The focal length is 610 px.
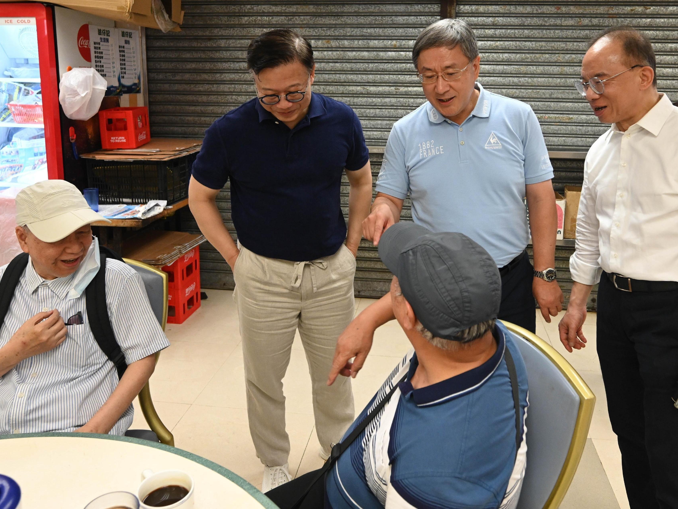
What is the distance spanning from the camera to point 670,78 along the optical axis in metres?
4.39

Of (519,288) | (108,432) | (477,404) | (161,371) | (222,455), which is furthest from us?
(161,371)

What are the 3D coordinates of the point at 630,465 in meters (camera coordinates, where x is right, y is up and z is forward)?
(1.05, -0.76, 2.20)

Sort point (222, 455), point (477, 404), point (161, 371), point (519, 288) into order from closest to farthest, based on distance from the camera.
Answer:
point (477, 404) < point (519, 288) < point (222, 455) < point (161, 371)

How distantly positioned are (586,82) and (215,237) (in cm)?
147

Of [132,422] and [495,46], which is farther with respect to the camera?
[495,46]

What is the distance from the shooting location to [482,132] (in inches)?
86.6

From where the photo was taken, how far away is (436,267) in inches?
47.5

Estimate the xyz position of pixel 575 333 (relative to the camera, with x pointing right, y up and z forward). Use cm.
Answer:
(88, -29, 226)

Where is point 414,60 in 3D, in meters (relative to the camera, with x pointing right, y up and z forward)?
(0.27, 0.69, 2.19)

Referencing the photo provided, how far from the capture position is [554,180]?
469cm

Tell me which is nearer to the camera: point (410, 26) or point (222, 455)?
point (222, 455)

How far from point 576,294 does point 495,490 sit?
1245mm

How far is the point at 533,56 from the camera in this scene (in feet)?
14.7

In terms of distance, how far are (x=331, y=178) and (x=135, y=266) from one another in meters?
0.79

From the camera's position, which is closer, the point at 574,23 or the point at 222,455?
the point at 222,455

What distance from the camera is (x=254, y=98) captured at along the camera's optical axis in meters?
2.30

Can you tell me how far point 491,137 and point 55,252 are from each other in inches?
58.5

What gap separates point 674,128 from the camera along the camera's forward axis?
72.0 inches

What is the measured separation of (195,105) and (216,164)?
283 centimetres

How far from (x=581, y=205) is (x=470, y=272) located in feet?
4.04

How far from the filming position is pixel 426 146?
226 centimetres

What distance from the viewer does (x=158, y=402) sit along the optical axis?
3.39 metres
